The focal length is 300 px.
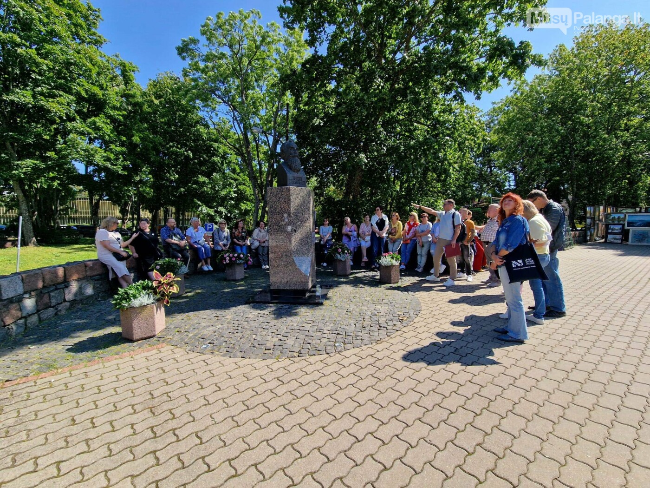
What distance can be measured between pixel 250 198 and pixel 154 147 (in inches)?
304

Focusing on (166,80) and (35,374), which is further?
(166,80)

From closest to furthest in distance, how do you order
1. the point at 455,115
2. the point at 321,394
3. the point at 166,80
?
1. the point at 321,394
2. the point at 455,115
3. the point at 166,80

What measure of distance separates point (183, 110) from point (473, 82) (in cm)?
1867

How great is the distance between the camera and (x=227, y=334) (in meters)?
4.35

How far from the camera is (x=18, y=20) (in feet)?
45.4

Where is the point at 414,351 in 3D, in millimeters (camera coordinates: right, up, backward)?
(1152, -1372, -3801)

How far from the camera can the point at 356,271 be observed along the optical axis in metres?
9.19

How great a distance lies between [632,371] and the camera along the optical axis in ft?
10.7

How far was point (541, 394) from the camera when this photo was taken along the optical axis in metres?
2.86

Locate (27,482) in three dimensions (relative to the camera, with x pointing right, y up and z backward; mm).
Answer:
(-1968, -1578, -1962)

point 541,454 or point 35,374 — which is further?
point 35,374

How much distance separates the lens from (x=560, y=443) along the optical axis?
89.2 inches

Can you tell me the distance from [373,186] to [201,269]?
24.6 ft

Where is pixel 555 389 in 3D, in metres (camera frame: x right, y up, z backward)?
(2.29, -1.44, -2.94)

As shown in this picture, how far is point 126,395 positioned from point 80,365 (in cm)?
111

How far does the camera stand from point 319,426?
248 centimetres

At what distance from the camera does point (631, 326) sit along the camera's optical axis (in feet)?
14.8

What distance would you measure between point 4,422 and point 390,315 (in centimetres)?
462

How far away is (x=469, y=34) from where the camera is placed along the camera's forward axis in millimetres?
9391

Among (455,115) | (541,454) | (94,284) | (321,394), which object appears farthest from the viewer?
(455,115)

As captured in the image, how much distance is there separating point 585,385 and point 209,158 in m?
22.4
